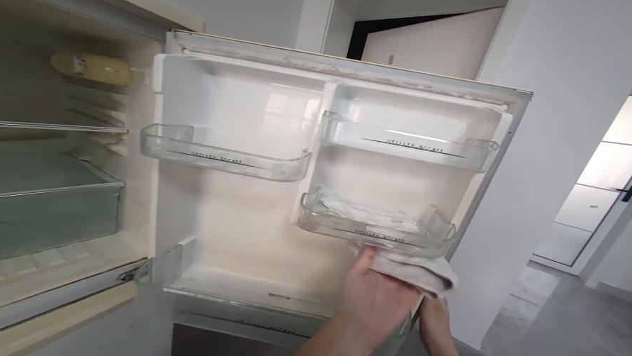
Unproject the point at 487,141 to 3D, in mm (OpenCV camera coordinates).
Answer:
(198, -55, 222)

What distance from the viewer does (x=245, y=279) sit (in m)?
0.45

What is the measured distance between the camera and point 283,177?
28.3cm

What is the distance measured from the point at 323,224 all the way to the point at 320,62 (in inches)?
10.79

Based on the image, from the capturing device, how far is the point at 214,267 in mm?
473

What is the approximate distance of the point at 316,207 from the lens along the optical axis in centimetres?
31.5

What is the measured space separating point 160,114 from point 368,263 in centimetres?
35.6

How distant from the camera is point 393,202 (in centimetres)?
34.5

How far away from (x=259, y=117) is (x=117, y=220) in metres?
0.51

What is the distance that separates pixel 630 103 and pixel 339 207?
9.103 ft

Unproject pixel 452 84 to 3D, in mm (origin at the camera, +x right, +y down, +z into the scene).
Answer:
(174, -159, 246)

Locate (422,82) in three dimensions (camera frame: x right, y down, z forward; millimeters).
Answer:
(138, -165, 255)

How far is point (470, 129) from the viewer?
0.27 m

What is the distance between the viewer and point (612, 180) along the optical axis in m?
1.56

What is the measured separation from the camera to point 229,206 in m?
0.42

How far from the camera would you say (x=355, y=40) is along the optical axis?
127.2 cm
